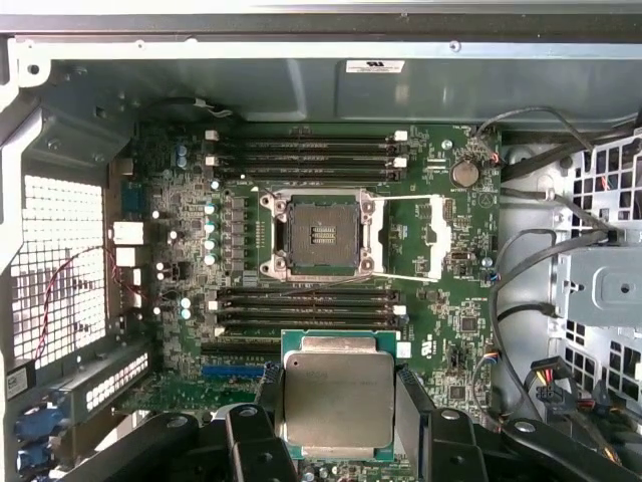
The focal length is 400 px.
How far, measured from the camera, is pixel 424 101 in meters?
0.272

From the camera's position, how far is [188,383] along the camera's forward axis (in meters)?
0.318

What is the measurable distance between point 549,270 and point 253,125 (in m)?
0.279

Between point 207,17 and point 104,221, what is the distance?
186 mm

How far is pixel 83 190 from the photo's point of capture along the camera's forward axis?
0.897ft

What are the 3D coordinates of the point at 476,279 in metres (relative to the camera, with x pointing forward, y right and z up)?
(0.328, 0.131, -0.026)

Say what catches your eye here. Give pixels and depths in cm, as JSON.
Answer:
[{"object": "green motherboard", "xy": [450, 332], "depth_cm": 33.1}, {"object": "cpu", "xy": [337, 392], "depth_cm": 15.3}, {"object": "open socket", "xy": [323, 235], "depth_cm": 32.4}]

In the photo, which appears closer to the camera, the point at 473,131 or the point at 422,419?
the point at 422,419

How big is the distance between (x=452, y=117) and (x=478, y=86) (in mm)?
68

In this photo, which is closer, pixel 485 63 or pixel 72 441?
pixel 485 63

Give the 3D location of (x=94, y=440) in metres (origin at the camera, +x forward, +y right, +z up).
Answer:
(0.251, -0.143, -0.122)

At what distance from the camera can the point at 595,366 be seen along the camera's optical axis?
29.8 centimetres

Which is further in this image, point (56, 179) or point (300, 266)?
point (300, 266)

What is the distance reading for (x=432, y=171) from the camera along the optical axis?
0.323 meters

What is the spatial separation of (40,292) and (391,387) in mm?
206

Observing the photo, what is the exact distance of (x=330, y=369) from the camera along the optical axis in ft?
0.503

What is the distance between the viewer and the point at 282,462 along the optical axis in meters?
0.081

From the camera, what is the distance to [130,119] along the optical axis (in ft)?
0.917
